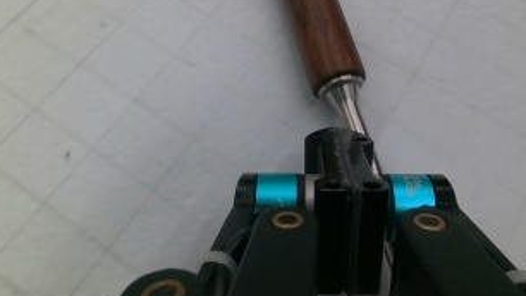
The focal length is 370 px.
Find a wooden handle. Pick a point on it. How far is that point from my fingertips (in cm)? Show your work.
Where the fingertips would meet: pixel (331, 167), depth ≈ 11.4 cm
Wooden handle: pixel (330, 57), depth ≈ 11.3 cm
Ahead = object depth - fingertip depth = 11.3 - 11.4 = -0.1 cm
Right of the fingertips ≈ 0.0 cm
Down from the fingertips ≈ -3.3 cm
Distance = √(ahead² + right² + down²) = √((-0.1)² + 0.0² + (-3.3)²) = 3.3 cm
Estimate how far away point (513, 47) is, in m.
0.134
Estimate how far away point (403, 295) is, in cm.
6.7
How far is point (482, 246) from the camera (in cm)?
6.2
